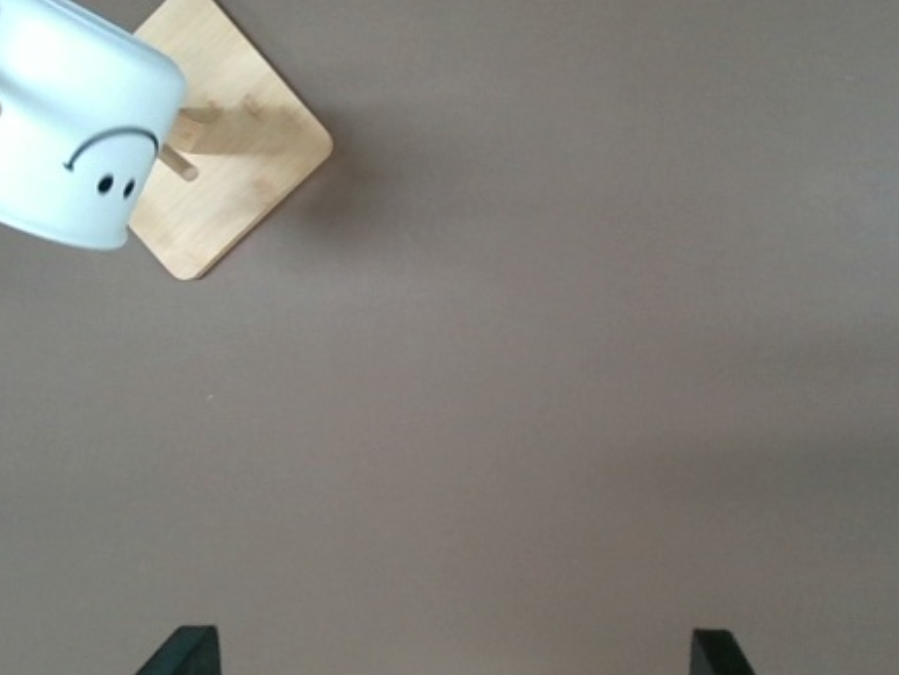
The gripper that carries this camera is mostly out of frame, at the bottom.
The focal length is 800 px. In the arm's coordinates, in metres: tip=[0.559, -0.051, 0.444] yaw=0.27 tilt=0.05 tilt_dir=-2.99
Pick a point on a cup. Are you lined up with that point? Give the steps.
Cup: pixel (58, 167)
Where the gripper would land: (526, 403)
Error right in the image ≈ -0.179 m
Error up in the image ≈ 0.137 m
Image right, in the arm's axes = (cos(yaw), sin(yaw)) = (cos(0.27), sin(0.27)) = (0.964, 0.267)
Image up, in the arm's axes = (-sin(yaw), cos(yaw)) = (-0.267, 0.964)
Move = error right × image right + error up × image up = -0.179 × (0.964, 0.267) + 0.137 × (-0.267, 0.964) = (-0.209, 0.084) m
Target = tip + move = (0.559, -0.051) + (-0.209, 0.084) = (0.350, 0.033) m
Length of the move = √((-0.209)² + 0.084²) = 0.225 m
Lined up (within 0.02 m)? 0.225 ≥ 0.02, so no
